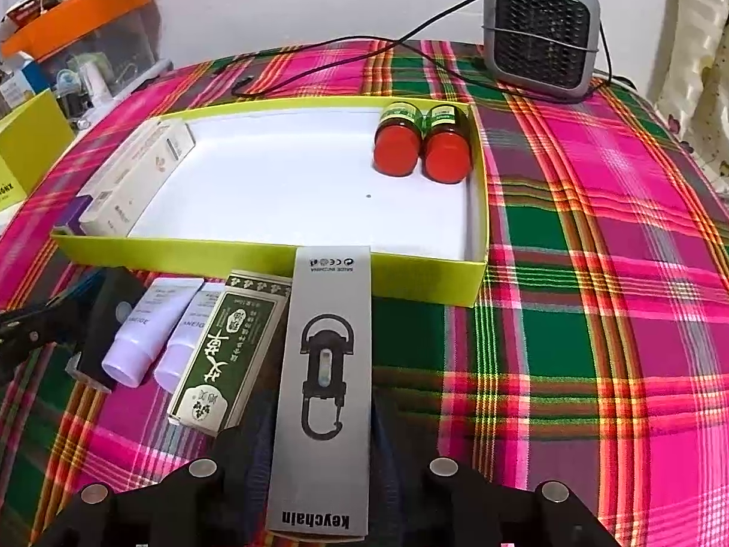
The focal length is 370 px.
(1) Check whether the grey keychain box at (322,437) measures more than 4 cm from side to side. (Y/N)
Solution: N.
